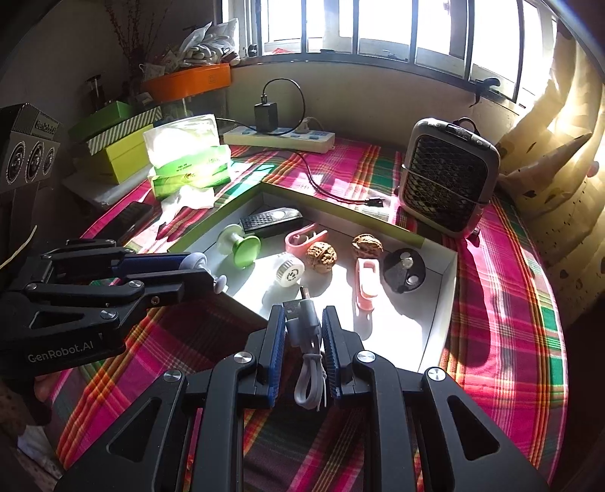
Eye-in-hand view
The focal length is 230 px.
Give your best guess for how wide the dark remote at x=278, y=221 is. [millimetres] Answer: Close to 28 millimetres.
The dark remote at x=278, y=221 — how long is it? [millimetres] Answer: It's about 63 millimetres long.
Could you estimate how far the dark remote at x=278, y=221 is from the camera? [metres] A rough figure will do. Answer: Roughly 0.24 metres.
